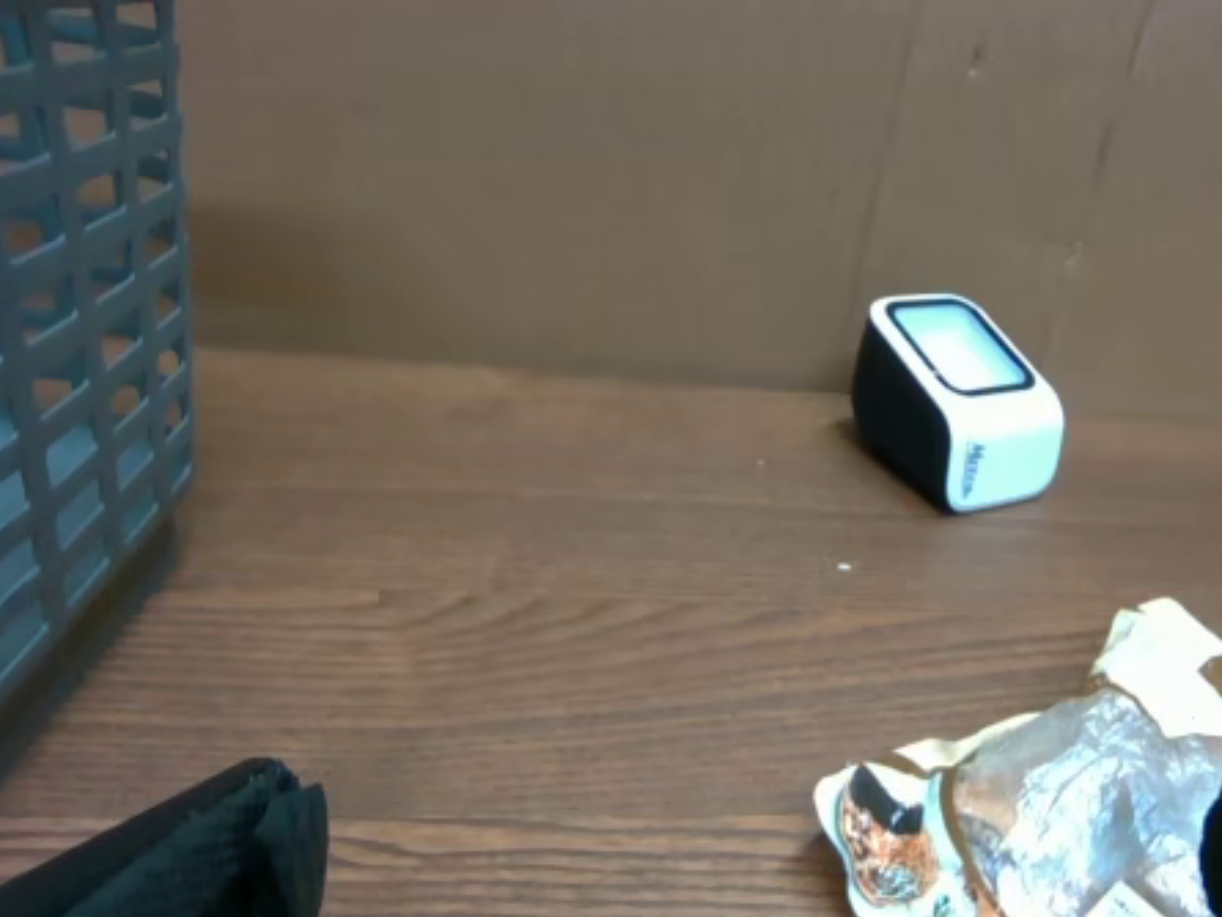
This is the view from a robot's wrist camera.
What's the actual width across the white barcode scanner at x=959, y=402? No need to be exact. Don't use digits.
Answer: fourteen centimetres
